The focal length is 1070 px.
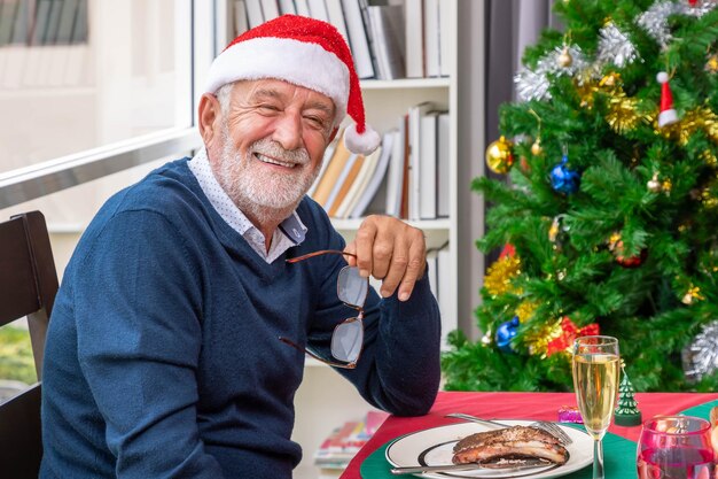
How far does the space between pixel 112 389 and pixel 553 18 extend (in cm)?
216

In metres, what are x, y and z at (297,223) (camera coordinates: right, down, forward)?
(-0.10, -0.02, 1.66)

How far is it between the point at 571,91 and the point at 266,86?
1.03m

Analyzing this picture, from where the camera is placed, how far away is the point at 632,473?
3.92 ft

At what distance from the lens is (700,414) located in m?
1.40

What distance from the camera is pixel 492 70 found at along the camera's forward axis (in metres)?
3.12

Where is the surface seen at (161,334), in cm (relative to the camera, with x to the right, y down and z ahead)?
(-23, 11, 124)

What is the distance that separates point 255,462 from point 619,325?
125cm

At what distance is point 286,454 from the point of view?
1.49 meters

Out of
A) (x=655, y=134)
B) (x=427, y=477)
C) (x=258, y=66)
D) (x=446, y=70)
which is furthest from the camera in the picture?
(x=446, y=70)

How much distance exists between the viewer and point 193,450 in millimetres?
1225

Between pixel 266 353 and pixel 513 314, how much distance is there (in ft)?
3.91

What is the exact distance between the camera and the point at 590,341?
3.99 feet

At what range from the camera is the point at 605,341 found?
47.4 inches

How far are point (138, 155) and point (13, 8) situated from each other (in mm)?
610

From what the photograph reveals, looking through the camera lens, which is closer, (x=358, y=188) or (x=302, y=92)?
(x=302, y=92)

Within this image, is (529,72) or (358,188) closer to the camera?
(529,72)

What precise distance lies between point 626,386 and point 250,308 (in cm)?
51

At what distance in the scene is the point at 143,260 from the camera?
1.28 metres

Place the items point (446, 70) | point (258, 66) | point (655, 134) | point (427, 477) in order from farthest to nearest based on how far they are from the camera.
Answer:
point (446, 70) > point (655, 134) > point (258, 66) > point (427, 477)

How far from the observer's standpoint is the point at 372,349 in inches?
65.4

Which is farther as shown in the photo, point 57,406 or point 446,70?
point 446,70

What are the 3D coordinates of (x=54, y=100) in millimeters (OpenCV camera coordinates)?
(-663, -302, 2332)
